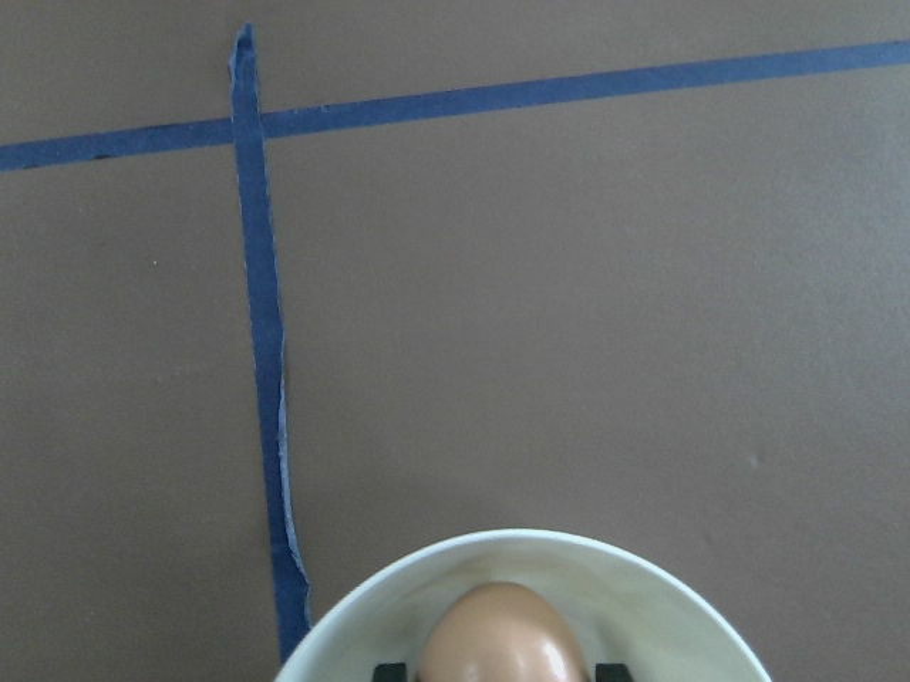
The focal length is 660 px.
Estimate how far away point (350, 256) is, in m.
0.214
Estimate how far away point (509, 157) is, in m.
0.227
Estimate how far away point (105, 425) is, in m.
0.196
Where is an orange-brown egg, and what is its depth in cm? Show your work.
Location: (501, 637)
Edges: (432, 632), (572, 632)
Span in the image = 572 - 432 = 140 px
Physical span ≈ 3.4 cm
Depth = focal length * physical span / span in the image = 660 * 3.4 / 140 = 16.0 cm
